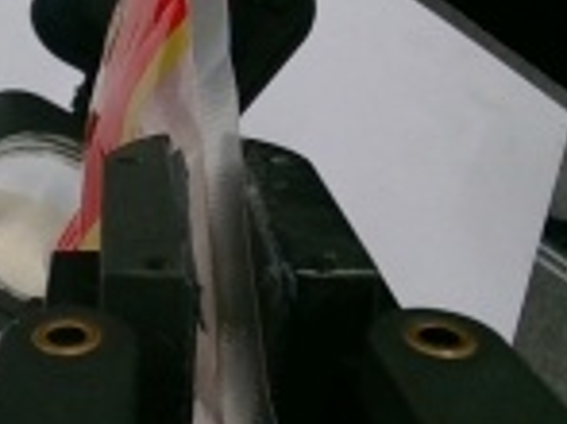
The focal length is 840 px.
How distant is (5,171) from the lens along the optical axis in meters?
0.250

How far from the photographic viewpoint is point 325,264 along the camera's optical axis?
0.084m

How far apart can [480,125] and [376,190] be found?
9.6 cm

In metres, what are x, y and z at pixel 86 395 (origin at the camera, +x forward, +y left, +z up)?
(0.066, 0.016, -0.015)

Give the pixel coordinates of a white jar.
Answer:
[1, 213]

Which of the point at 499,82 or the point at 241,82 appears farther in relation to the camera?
the point at 499,82

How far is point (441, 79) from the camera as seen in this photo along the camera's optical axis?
0.497 m

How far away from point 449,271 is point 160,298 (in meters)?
0.362

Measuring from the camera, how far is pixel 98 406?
0.213ft

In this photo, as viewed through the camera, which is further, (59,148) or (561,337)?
(561,337)

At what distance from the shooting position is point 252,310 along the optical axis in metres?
0.090

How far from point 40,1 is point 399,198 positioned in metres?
0.242

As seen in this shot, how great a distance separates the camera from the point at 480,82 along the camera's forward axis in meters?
0.513

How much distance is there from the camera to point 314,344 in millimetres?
84

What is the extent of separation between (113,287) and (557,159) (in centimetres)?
46.5

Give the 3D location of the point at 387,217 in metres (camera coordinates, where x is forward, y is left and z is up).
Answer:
(0.428, -0.048, -0.003)

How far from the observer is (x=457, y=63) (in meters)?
0.510

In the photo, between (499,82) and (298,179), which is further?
(499,82)
